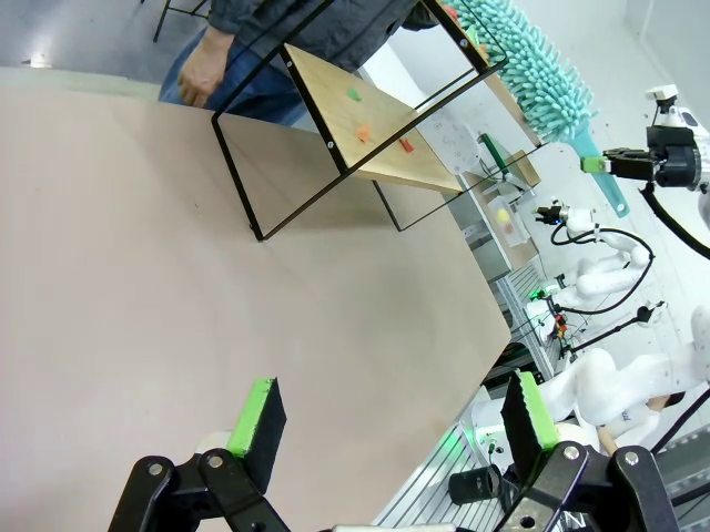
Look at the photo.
The camera is separated from the spot at pixel column 262, row 216 by 53.1 cm.
Seen from the camera, the spot at pixel column 621, row 313 lies at a depth of 292.7 cm.
Of the spot at pixel column 433, row 177 and the spot at pixel column 659, row 253, the lower depth value goes to the spot at pixel column 433, row 177.
The picture puts the spot at pixel column 234, row 482 at a depth of 9.1 cm.
